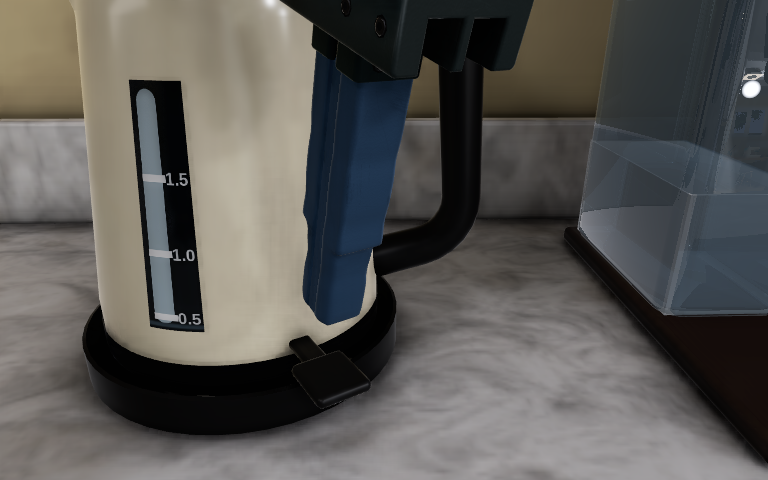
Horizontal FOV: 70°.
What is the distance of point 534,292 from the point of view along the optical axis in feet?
1.30

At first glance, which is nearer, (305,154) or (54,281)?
(305,154)

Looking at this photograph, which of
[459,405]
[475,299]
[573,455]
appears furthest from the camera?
[475,299]

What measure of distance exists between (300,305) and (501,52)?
16.5cm

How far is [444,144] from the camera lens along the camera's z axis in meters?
0.30

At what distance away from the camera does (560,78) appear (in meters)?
0.51

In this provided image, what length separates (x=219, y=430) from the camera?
0.26 m

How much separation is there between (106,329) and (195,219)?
0.10 meters

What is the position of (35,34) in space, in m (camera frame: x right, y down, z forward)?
(-0.301, -0.178, 0.473)

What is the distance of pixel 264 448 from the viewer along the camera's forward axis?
0.831 feet

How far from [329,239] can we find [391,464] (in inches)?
4.68

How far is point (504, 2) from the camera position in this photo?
0.12m

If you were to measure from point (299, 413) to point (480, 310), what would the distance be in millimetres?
155

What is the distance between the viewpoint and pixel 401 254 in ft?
1.03

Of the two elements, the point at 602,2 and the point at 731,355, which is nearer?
the point at 731,355

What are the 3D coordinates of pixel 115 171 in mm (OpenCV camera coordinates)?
(-118, -30, 241)

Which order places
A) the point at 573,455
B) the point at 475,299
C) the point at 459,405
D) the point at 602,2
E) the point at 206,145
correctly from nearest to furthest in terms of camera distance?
the point at 206,145 < the point at 573,455 < the point at 459,405 < the point at 475,299 < the point at 602,2

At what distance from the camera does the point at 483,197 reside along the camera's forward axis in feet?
1.72

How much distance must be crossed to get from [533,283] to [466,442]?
0.18 m

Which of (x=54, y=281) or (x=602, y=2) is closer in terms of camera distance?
(x=54, y=281)

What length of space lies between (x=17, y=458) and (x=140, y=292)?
0.09m

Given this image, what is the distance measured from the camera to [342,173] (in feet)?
0.55

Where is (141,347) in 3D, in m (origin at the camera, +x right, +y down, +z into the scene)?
(-0.117, 0.052, 0.263)
